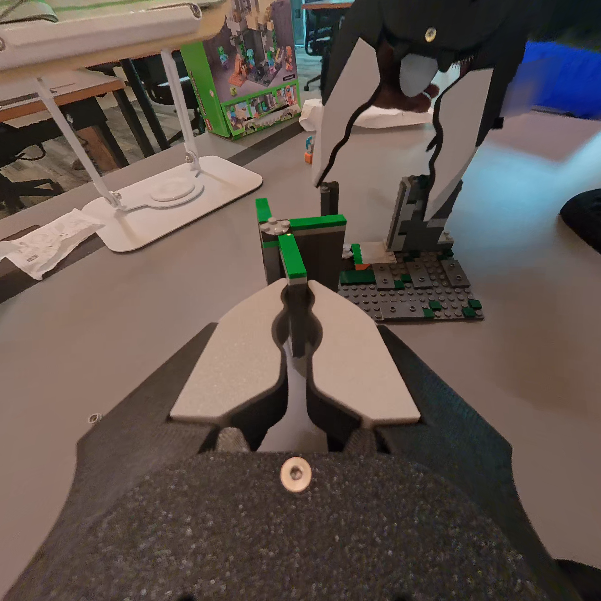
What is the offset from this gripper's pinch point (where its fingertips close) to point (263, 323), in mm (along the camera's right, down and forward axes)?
(-12, 18, -49)

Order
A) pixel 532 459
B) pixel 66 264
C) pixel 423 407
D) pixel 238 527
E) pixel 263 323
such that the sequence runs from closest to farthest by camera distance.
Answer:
pixel 238 527 → pixel 423 407 → pixel 263 323 → pixel 532 459 → pixel 66 264

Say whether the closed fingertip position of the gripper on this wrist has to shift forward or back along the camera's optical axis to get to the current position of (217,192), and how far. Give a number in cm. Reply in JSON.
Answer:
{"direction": "forward", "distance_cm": 22.2}

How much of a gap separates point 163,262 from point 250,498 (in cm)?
28.7

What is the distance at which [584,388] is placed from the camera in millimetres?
169

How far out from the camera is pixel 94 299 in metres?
0.253

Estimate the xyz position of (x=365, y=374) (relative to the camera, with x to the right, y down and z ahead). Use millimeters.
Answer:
(19, 22, 75)

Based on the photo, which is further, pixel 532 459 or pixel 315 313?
pixel 532 459

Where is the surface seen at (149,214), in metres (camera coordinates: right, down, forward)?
(-0.202, -0.115, 0.338)

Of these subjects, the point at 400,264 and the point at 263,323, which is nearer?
the point at 263,323

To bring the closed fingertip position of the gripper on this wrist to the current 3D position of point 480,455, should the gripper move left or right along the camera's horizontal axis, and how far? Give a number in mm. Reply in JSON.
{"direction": "right", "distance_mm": 42}

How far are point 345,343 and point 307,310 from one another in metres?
0.043

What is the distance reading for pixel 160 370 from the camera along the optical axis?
0.243 ft

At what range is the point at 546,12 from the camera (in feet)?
0.631

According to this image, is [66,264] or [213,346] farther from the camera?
[66,264]

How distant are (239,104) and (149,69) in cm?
134.7

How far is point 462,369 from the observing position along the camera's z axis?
18.3cm

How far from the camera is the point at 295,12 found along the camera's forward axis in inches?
178.35

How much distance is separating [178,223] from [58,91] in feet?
4.707

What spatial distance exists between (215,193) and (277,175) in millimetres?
100

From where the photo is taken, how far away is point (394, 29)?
152mm

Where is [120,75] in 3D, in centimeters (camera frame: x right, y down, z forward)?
(-100.8, -126.0, 141.1)

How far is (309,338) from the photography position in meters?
0.108

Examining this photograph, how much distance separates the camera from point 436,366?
0.186 m

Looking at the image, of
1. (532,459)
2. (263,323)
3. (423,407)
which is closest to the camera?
(423,407)

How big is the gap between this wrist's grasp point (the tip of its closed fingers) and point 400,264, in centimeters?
14.6

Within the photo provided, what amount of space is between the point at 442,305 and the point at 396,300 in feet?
0.121
